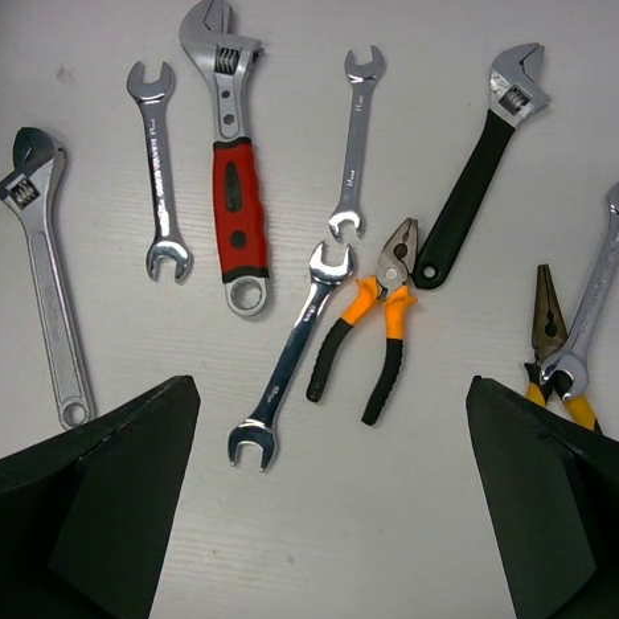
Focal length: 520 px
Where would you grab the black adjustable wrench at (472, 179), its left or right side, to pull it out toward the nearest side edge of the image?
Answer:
Right
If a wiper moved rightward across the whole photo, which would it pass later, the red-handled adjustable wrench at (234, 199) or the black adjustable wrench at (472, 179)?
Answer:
The black adjustable wrench
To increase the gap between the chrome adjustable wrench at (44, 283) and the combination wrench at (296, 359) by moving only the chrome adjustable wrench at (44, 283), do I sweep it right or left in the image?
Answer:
Left
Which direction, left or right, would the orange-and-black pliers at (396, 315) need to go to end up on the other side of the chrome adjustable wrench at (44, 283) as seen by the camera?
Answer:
Left
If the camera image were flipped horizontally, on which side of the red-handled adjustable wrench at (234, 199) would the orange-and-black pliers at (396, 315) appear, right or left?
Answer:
Left
